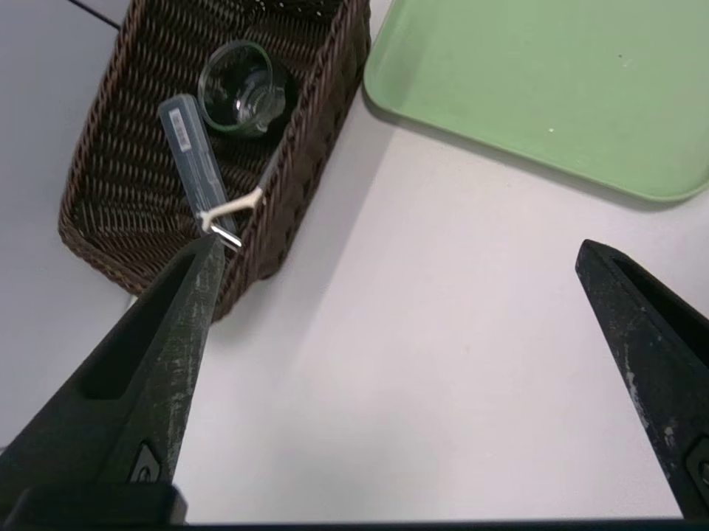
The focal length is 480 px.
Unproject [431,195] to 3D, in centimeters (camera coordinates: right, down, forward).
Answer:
(6.1, -5.6, 37.6)

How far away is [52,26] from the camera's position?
34.7 centimetres

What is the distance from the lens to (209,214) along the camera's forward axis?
15.97 inches

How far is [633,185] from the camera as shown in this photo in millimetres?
310

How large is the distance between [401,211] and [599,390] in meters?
0.194

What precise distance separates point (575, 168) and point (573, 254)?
0.059m

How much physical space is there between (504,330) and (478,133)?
0.150 m

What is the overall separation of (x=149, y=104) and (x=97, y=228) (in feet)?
0.380

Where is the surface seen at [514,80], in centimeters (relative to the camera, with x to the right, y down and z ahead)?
(11.9, -13.8, 35.1)

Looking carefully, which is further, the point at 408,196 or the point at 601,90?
the point at 408,196

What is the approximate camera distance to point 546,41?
1.122 feet

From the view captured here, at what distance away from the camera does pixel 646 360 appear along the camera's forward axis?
9.2 centimetres

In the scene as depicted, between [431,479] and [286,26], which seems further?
[286,26]

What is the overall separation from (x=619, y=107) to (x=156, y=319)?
0.336 m

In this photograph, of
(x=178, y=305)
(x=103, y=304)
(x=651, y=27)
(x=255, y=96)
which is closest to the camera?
(x=178, y=305)

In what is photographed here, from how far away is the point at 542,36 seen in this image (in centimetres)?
34.4

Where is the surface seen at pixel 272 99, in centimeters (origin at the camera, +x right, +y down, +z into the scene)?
(-6.6, -13.3, 38.3)

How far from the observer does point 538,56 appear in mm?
344

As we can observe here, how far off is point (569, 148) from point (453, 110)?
0.301ft

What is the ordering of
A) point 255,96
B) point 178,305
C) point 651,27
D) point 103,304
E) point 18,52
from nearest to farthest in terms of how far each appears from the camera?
point 178,305
point 651,27
point 18,52
point 255,96
point 103,304

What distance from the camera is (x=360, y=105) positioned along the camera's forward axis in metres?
0.412

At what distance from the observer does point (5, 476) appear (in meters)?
0.062

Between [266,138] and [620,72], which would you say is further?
[266,138]
